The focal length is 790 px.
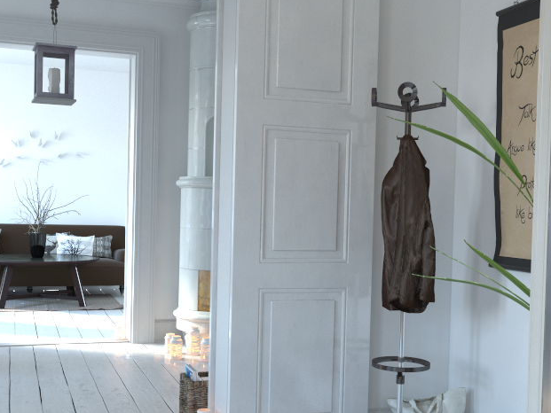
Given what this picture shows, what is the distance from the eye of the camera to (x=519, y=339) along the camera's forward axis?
3314 mm

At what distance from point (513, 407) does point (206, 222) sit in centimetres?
316

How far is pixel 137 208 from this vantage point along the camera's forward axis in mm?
6330

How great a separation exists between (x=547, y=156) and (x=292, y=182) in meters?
1.59

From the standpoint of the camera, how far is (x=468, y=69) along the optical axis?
3.76m

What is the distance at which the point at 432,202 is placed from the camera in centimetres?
381

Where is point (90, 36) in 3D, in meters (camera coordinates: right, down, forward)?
(-1.44, -1.32, 6.20)

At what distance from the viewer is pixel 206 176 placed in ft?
19.6

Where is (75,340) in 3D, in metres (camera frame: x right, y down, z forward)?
(-1.60, 1.08, 6.32)

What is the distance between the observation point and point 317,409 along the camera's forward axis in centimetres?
353

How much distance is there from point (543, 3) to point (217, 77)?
1.95 m

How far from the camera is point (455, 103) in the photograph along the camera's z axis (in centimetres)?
244

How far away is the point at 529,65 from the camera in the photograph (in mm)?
3251

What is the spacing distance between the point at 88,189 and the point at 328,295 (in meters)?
7.12

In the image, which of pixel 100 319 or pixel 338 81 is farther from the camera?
pixel 100 319

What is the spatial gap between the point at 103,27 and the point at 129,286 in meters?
2.08

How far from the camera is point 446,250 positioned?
12.6 feet

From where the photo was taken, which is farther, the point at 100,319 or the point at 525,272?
the point at 100,319

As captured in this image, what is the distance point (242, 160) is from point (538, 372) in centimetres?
173

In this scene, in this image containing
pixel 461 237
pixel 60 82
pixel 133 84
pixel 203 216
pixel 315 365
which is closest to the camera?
pixel 315 365

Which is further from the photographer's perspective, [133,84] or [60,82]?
[133,84]

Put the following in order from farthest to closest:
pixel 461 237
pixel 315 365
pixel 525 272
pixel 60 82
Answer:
pixel 60 82 → pixel 461 237 → pixel 315 365 → pixel 525 272

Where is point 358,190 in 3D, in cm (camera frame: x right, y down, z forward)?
(38, -7, 359)
